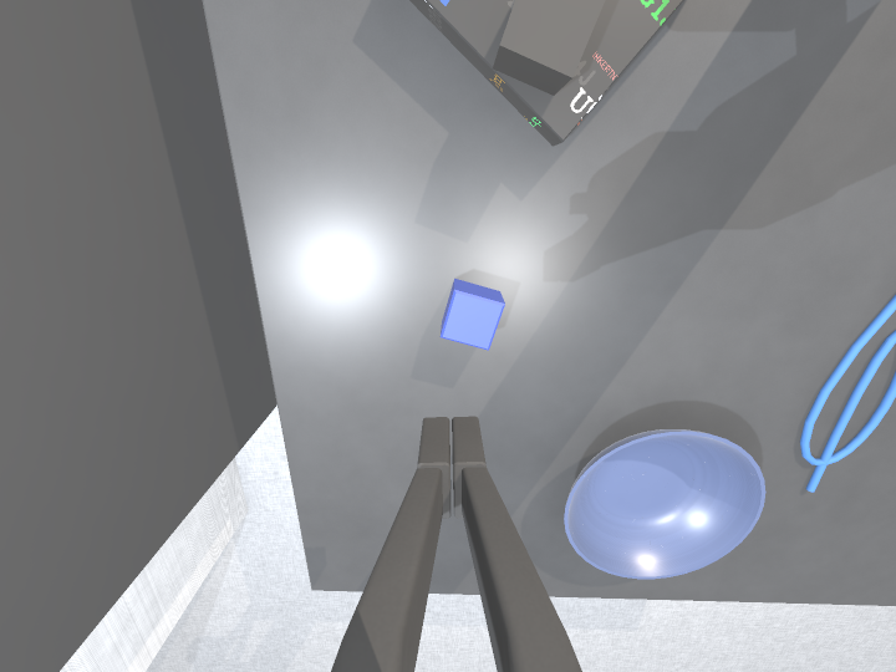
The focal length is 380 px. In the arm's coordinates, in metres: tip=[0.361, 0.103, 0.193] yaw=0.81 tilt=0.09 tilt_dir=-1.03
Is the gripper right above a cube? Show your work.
Cube: at (472, 314)
Where the gripper would land: (453, 324)
Gap right in the image ≈ 0.012 m
Gap up in the image ≈ 0.006 m
Image right, in the arm's axes = (cos(yaw), sin(yaw)) = (cos(0.81), sin(0.81)) = (0.689, 0.724)
Image up, in the arm's axes = (-sin(yaw), cos(yaw)) = (-0.724, 0.689)
Move = gap right * image right + gap up * image up = 0.012 * (0.689, 0.724) + 0.006 * (-0.724, 0.689) = (0.004, 0.013) m
New position = tip + move = (0.361, 0.103) + (0.004, 0.013) = (0.365, 0.116) m
Length of the move = sqrt(0.004^2 + 0.013^2) = 0.014 m
Lined up (within 0.02 m)? 0.014 < 0.02, so yes
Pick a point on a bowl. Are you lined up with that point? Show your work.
Bowl: at (663, 503)
Where the gripper would land: (453, 324)
Gap right in the image ≈ 0.184 m
Gap up in the image ≈ -0.181 m
Image right, in the arm's axes = (cos(yaw), sin(yaw)) = (cos(0.81), sin(0.81)) = (0.689, 0.724)
Image up, in the arm's axes = (-sin(yaw), cos(yaw)) = (-0.724, 0.689)
Move = gap right * image right + gap up * image up = 0.184 * (0.689, 0.724) + (-0.181) * (-0.724, 0.689) = (0.258, 0.009) m
New position = tip + move = (0.361, 0.103) + (0.258, 0.009) = (0.619, 0.112) m
Length of the move = sqrt(0.258^2 + 0.009^2) = 0.258 m
Lined up (within 0.02 m)? 0.258 >= 0.02, so no
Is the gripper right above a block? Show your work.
Block: at (546, 41)
Where the gripper would land: (453, 324)
Gap right in the image ≈ 0.043 m
Gap up in the image ≈ 0.140 m
Image right, in the arm's axes = (cos(yaw), sin(yaw)) = (cos(0.81), sin(0.81)) = (0.689, 0.724)
Image up, in the arm's axes = (-sin(yaw), cos(yaw)) = (-0.724, 0.689)
Move = gap right * image right + gap up * image up = 0.043 * (0.689, 0.724) + 0.140 * (-0.724, 0.689) = (-0.072, 0.128) m
New position = tip + move = (0.361, 0.103) + (-0.072, 0.128) = (0.289, 0.231) m
Length of the move = sqrt((-0.072)^2 + 0.128^2) = 0.147 m
Lined up (within 0.02 m)? 0.147 >= 0.02, so no
